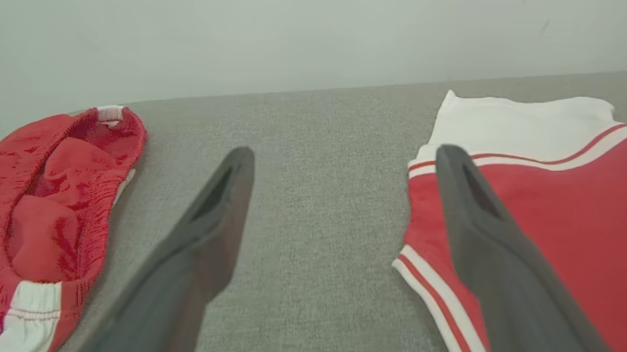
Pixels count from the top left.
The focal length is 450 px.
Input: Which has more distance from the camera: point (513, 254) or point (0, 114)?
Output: Point (0, 114).
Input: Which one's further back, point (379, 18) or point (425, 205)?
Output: Point (379, 18).
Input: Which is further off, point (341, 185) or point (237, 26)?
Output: Point (237, 26).
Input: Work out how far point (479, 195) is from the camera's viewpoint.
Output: 8.9 cm.
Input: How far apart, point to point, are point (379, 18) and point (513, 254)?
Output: 52.2 cm.
